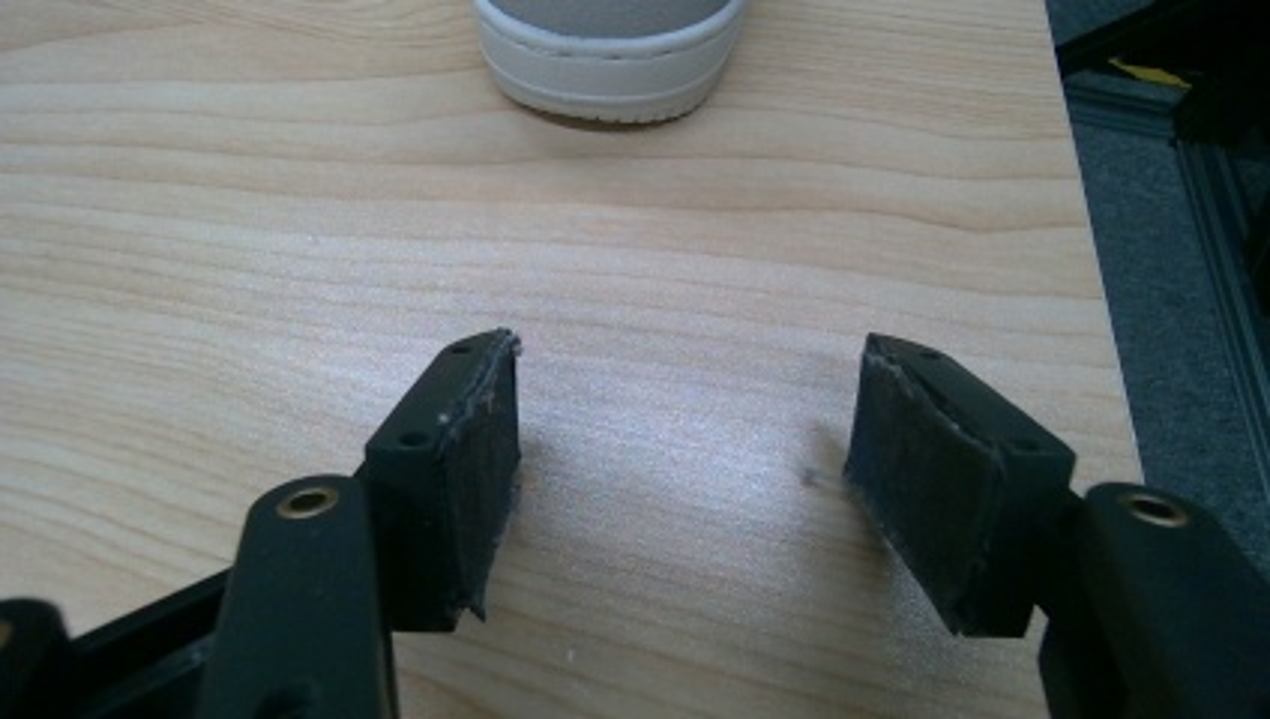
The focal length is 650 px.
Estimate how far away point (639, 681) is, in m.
0.092
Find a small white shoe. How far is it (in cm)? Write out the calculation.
Pixel: (609, 61)
Opposite edges: (489, 61), (723, 61)
Size in the image = 723 − 489 = 234 px
True size ≈ 5.0 cm
Distance from the camera = focal length × true size / size in the image = 650 × 5.0 / 234 = 13.9 cm
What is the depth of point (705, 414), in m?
0.113
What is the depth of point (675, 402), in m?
0.114
